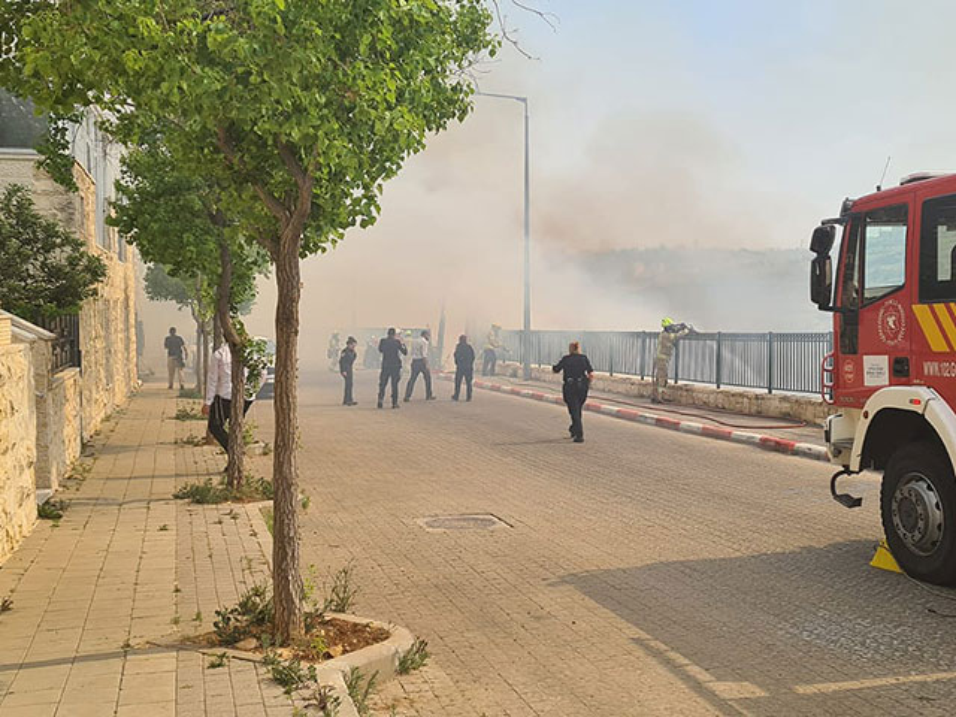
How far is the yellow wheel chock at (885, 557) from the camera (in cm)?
771.1
